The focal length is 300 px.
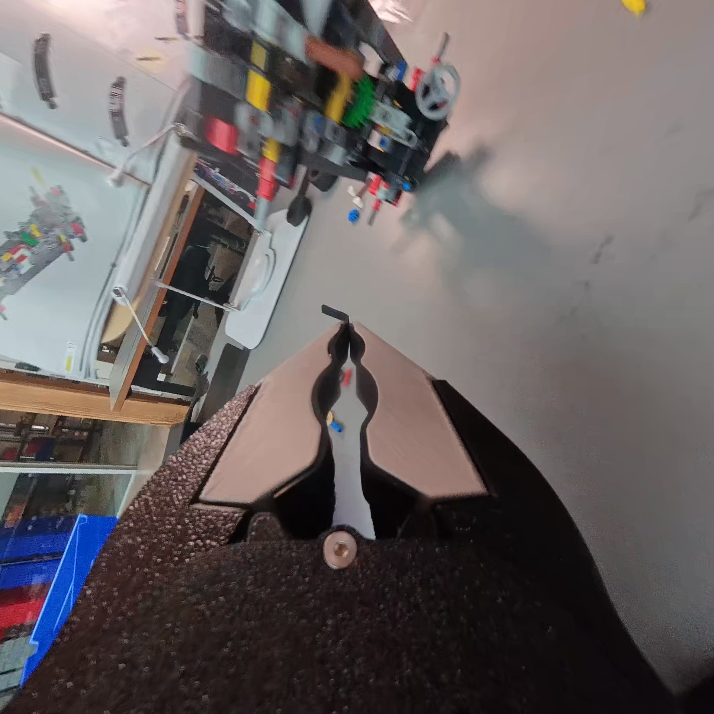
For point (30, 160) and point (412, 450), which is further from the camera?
point (30, 160)

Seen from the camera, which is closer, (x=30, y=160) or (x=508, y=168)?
(x=508, y=168)

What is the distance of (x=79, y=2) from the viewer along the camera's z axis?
0.30 metres

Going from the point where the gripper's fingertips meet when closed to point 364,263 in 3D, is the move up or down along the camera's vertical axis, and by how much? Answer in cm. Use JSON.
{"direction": "up", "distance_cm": 8.1}

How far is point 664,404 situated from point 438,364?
11.2 centimetres

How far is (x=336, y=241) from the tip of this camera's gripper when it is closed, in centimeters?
23.6

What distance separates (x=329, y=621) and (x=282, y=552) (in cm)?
1.3

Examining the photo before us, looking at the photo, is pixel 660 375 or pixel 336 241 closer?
pixel 660 375

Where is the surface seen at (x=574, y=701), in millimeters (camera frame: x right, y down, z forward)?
(27, 43, 37)

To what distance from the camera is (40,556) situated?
3157 mm

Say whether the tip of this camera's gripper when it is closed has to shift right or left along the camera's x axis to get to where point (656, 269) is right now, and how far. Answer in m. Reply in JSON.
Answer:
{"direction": "right", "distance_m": 0.141}

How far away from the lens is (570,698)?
0.123 feet

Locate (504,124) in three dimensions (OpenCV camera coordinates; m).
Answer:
(0.111, -0.175, 0.225)

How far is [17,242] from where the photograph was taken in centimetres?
31.0

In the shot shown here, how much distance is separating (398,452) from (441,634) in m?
0.04

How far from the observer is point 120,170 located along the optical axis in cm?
31.1

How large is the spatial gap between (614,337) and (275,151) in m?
0.18

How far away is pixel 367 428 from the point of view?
0.262 feet

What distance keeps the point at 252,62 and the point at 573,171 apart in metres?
0.19

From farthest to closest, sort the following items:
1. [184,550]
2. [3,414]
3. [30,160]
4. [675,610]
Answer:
[3,414] > [30,160] > [675,610] > [184,550]

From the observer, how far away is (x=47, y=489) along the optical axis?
3.15m

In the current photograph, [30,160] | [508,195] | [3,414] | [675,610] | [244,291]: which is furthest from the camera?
[3,414]

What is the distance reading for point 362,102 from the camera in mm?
139

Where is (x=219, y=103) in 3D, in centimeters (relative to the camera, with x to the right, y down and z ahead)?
(-4.5, -8.3, 9.8)

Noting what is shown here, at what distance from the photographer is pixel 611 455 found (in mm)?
135

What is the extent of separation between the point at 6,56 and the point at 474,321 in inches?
19.34

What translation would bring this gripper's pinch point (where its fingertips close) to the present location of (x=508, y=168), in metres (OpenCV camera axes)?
(0.107, -0.120, 0.060)
